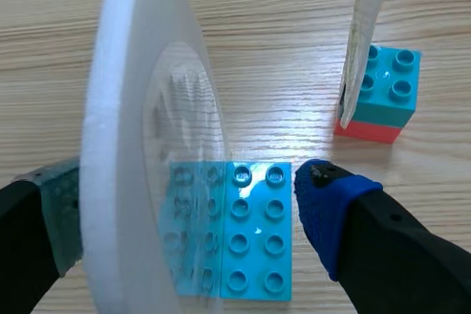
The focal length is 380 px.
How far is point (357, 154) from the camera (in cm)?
20.6
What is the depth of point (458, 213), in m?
0.190
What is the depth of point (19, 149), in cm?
22.8
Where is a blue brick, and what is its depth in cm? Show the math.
Position in the image: (388, 92)
Edges: (382, 124), (395, 49)
Size in pixels = sqrt((395 - 382)^2 + (124 - 49)^2) = 76 px
Real size: about 3.5 cm
Depth = focal length * real size / size in pixels = 380 * 3.5 / 76 = 17.5 cm
